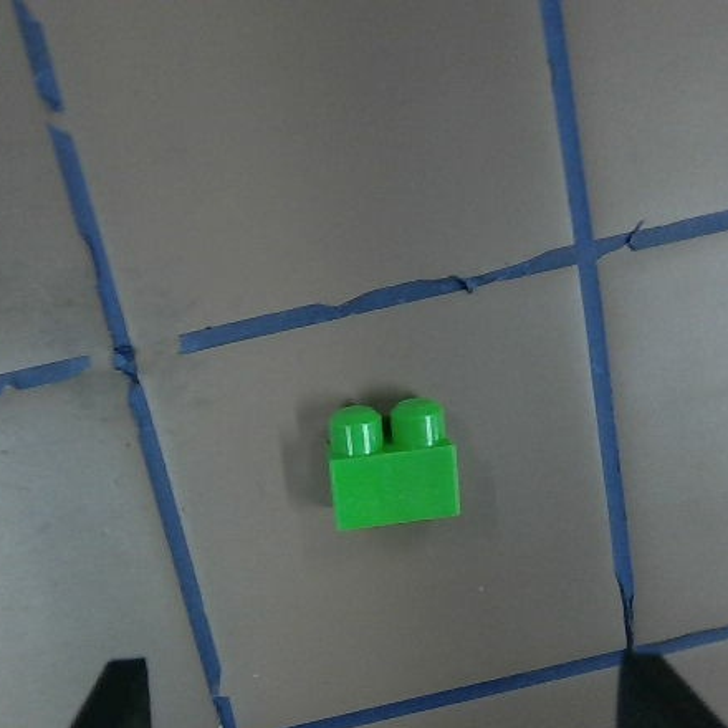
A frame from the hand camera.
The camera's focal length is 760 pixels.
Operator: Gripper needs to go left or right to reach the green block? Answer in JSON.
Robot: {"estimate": "right"}
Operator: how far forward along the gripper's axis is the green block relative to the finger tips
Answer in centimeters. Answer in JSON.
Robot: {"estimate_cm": 21.7}
